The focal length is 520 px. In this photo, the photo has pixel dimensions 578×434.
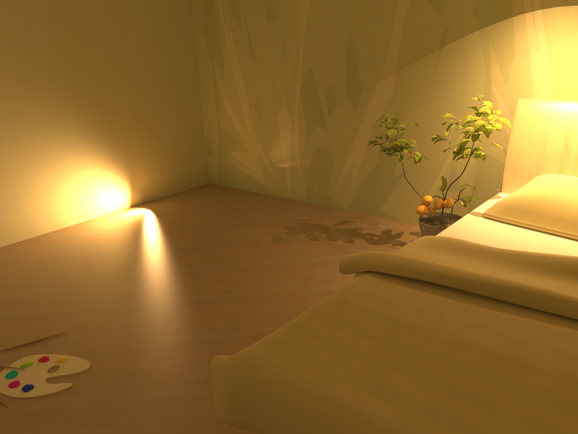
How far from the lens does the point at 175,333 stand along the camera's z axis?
2.43 metres

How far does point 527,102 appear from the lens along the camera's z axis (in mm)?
2875

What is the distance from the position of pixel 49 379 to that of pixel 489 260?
1.84 metres

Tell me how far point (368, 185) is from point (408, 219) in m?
0.39

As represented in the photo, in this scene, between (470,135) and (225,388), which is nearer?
(225,388)

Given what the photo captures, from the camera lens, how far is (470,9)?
118 inches

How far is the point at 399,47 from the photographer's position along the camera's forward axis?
11.0ft

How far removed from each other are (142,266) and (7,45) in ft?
5.79

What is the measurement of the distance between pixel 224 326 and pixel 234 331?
0.07 metres

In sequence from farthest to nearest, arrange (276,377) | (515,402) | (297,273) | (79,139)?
1. (79,139)
2. (297,273)
3. (276,377)
4. (515,402)

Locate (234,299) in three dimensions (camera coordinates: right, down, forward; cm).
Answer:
(-29, 43, 272)

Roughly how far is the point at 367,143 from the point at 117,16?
2.17 m

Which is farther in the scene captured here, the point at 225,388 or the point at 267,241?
the point at 267,241

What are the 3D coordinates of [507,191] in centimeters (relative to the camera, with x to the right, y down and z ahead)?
(124, -15, 294)

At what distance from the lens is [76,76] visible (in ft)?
12.6

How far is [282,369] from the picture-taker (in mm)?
1414

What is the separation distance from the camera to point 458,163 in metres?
3.31

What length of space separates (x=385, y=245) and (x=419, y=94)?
39.6 inches

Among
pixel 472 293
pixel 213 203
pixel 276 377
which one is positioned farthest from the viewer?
pixel 213 203

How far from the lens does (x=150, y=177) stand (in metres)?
4.48

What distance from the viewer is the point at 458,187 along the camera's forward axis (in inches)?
132

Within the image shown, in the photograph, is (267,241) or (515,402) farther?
(267,241)

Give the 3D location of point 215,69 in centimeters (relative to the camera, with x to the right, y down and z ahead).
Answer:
(-64, -129, 452)
